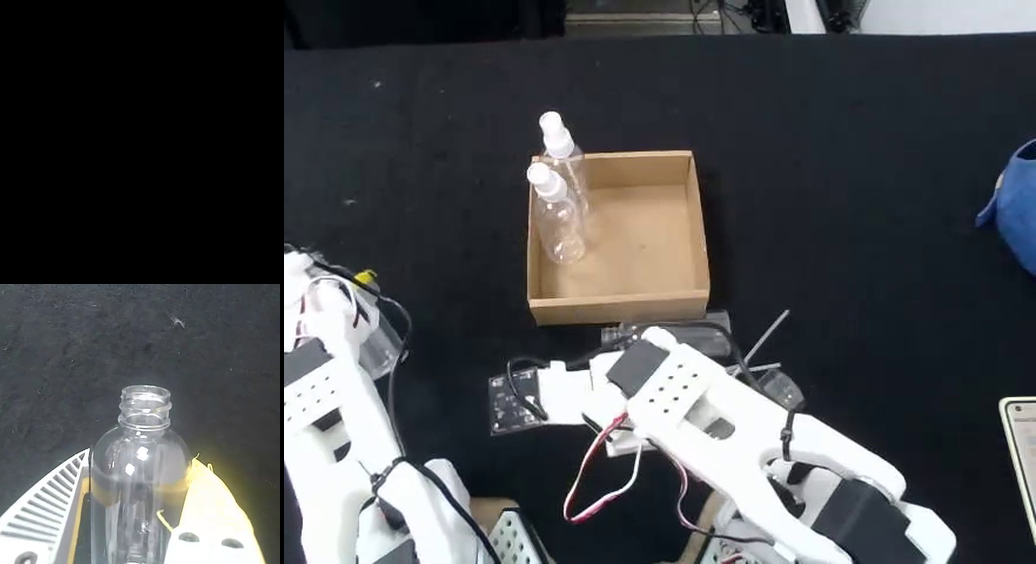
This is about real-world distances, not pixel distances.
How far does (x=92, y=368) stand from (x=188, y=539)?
166 mm

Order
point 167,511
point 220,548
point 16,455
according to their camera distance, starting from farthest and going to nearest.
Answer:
1. point 16,455
2. point 167,511
3. point 220,548

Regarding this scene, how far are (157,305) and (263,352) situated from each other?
102 mm

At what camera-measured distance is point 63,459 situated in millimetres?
194

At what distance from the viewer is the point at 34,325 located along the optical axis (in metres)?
0.223

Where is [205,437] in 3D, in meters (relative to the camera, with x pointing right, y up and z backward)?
(0.052, -0.010, -0.211)

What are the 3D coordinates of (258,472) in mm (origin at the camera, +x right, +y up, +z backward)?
(90, -36, -208)

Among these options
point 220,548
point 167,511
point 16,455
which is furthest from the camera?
point 16,455

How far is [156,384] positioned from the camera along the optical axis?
0.219 m

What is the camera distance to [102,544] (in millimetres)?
115

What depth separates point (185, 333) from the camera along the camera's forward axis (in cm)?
23.6

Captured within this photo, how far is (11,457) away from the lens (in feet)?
0.628

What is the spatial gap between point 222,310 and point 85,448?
17.5 centimetres

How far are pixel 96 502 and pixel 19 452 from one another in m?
0.104

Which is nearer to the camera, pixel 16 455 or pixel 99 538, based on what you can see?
pixel 99 538

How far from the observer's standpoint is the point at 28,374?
0.691ft

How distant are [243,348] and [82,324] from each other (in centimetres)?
14.1

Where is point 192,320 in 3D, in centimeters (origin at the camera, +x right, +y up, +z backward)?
(4.7, 9.3, -24.0)

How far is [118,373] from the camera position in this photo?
219mm

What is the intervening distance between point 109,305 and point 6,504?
0.600 ft

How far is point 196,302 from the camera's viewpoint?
9.69 inches

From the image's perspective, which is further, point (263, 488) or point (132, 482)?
point (263, 488)

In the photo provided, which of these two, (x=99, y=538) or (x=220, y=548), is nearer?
(x=220, y=548)
